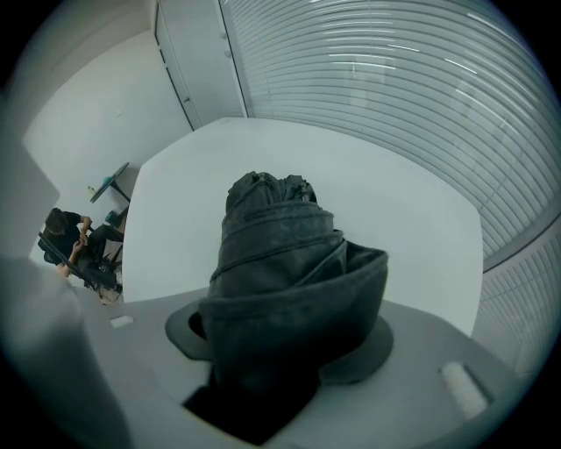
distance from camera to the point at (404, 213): 7.1 in.
